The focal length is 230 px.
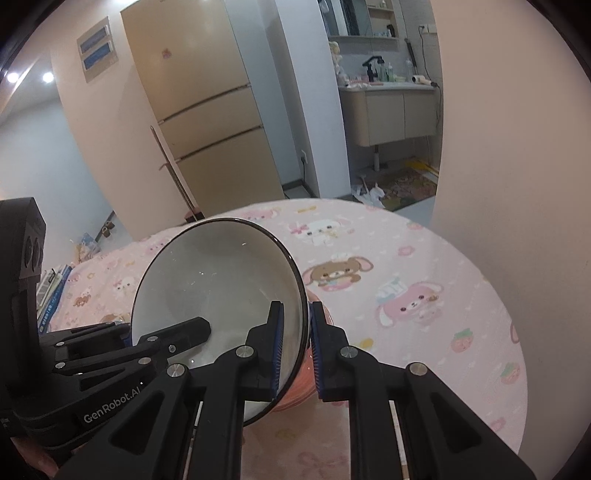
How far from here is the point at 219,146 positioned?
105.4 centimetres

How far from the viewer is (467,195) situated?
33.8 cm

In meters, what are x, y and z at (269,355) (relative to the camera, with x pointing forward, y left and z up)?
(0.078, 0.009, -0.040)

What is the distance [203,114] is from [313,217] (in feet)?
3.108

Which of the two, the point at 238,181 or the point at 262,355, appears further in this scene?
the point at 238,181

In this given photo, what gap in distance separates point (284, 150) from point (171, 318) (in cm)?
174.2

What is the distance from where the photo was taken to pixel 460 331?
0.629ft

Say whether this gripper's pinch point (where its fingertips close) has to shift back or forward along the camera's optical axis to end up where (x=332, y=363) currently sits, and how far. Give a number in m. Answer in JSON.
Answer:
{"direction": "back", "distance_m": 0.054}

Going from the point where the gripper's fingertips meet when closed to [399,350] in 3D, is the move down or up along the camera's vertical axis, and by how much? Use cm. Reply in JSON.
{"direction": "down", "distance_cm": 6.8}

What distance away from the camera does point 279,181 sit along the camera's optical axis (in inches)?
51.02

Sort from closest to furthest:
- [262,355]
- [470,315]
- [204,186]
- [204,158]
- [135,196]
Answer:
[262,355], [470,315], [204,158], [204,186], [135,196]

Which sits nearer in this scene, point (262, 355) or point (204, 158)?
point (262, 355)

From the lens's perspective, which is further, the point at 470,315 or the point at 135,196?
the point at 135,196

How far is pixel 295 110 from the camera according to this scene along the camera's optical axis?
124.7 centimetres

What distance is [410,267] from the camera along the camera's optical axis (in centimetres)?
27.1

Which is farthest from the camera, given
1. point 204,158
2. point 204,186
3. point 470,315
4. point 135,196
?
point 135,196

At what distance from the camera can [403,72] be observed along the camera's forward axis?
1.283m

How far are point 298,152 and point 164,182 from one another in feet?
3.435

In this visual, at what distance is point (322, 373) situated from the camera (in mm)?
71

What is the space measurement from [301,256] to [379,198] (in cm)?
141.2

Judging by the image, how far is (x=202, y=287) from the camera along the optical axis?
0.149 meters

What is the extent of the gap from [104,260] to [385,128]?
1615mm

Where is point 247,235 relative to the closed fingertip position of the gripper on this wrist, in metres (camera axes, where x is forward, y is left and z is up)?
(0.002, 0.029, 0.045)

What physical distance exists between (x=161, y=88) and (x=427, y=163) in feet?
7.111

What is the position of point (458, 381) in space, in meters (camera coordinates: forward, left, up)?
(0.154, -0.164, -0.133)

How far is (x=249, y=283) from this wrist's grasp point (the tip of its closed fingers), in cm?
3.7

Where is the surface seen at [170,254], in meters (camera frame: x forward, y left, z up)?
(0.138, 0.084, -0.004)
